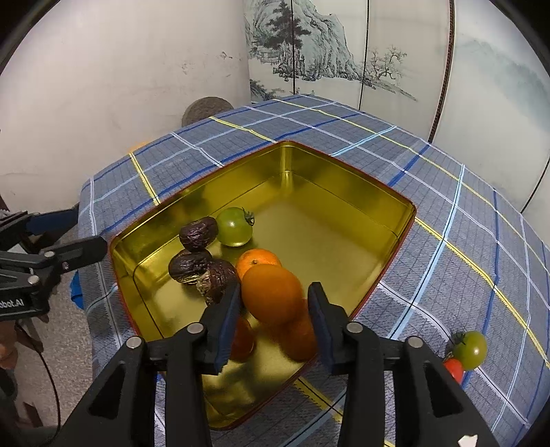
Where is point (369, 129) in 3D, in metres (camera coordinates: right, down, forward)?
(0.216, -0.237, 0.402)

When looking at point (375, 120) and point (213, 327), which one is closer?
point (213, 327)

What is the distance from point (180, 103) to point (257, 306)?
168.1cm

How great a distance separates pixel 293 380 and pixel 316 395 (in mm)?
51

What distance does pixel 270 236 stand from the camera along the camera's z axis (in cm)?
20.9

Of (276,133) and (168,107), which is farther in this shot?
(168,107)

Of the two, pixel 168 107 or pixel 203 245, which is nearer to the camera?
pixel 203 245

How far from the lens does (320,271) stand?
182 millimetres

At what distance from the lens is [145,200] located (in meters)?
0.26

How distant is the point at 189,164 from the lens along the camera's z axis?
0.31 metres

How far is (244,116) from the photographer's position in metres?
0.45

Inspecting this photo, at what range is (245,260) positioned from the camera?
15.8cm

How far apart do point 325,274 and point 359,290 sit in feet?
0.11

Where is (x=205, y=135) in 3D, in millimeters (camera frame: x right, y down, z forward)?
(-141, -203, 387)

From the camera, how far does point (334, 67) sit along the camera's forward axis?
87.3 cm

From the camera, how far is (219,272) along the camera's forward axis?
0.14 meters

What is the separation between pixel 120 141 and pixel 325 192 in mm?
1593

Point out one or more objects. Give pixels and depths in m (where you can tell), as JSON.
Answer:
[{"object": "big orange", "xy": [271, 294], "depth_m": 0.096}, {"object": "red tomato", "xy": [453, 368]}, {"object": "green tomato", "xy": [234, 227], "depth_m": 0.180}, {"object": "gold tin", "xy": [343, 178], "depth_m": 0.219}]
